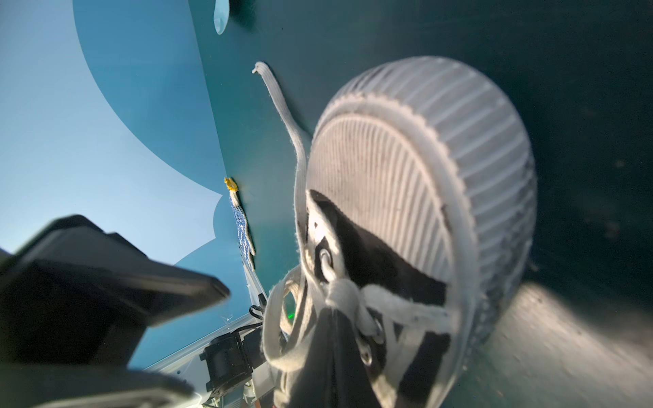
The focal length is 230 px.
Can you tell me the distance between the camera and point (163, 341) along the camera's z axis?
0.713 meters

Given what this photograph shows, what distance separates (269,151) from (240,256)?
0.604 meters

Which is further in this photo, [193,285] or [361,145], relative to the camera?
[193,285]

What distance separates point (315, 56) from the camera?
14.6cm

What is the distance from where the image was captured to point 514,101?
0.068 metres

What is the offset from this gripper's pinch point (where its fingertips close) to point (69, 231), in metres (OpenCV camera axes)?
(-0.110, -0.032, 0.004)

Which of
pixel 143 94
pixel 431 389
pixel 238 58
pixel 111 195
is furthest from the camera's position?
pixel 111 195

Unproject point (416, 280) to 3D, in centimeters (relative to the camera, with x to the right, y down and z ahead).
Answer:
(2.5, 2.5, 6.5)

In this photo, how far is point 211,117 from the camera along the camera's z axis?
0.579 m

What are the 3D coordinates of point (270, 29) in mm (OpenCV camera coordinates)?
(-48, -121, 190)

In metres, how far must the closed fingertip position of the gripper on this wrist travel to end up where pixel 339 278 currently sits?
0.016

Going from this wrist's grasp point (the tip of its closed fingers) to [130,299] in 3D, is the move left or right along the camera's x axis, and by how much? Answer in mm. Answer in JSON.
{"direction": "left", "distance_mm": 95}

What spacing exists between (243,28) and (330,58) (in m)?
0.168

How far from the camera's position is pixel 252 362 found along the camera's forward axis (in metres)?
0.456

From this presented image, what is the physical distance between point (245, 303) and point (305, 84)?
85.8cm

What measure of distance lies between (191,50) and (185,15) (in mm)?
62

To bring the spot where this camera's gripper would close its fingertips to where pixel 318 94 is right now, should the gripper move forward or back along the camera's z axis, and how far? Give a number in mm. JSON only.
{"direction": "forward", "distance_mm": 59}

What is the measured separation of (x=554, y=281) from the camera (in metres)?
0.071

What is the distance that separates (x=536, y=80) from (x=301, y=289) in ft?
0.424

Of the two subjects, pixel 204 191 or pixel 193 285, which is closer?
pixel 193 285

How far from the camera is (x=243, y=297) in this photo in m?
0.816

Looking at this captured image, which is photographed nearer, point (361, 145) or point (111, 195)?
point (361, 145)

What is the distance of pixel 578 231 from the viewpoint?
0.209 ft

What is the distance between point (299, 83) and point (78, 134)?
0.585m

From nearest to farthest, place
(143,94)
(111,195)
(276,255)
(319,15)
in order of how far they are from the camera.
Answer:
(319,15) → (276,255) → (143,94) → (111,195)

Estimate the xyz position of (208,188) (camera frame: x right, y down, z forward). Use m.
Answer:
(-0.335, 0.006, 0.641)

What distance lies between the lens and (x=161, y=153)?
0.558 metres
